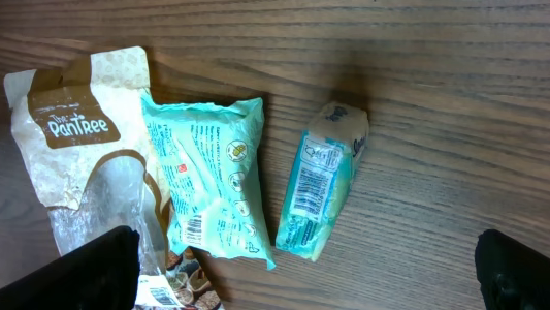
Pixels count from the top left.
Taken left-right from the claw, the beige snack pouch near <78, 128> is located 17.9 centimetres left.
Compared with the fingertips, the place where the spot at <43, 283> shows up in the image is lower.
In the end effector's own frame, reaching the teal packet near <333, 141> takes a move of 0.8 centimetres right, 0.2 centimetres up and 6.0 centimetres forward.
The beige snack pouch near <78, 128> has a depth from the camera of 24.9 centimetres.
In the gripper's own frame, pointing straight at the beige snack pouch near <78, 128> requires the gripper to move down.
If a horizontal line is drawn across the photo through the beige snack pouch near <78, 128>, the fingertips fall below it.
